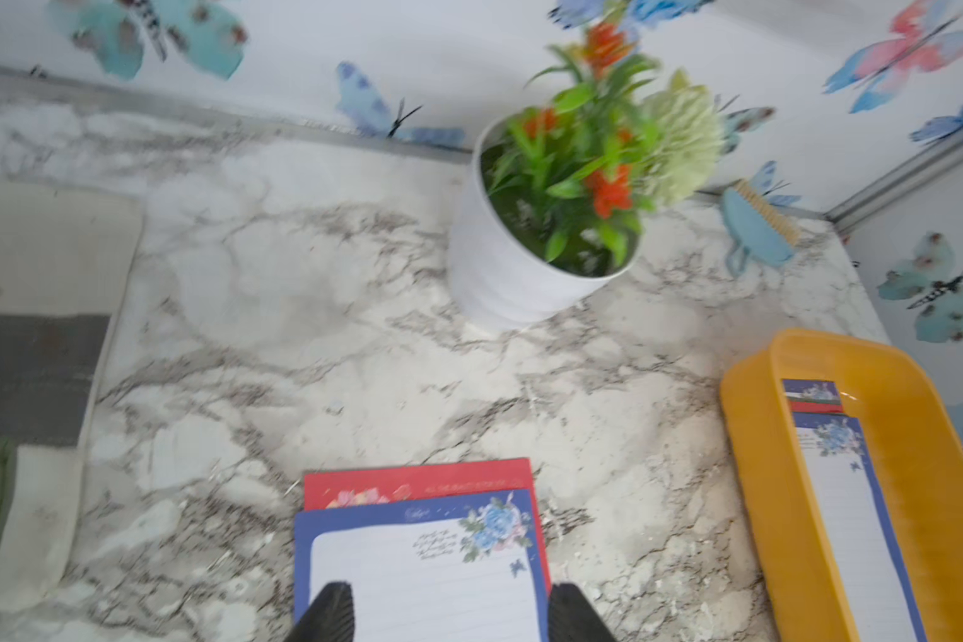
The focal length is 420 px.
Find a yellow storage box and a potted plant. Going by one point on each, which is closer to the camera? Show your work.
Yellow storage box: pixel (809, 605), depth ≈ 32.5 cm
Potted plant: pixel (586, 160), depth ≈ 21.8 cm
Compare the depths: 21.8 < 32.5
Closer to the camera: potted plant
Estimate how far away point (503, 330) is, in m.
0.35
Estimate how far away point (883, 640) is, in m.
0.38
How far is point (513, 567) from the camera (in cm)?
29.6
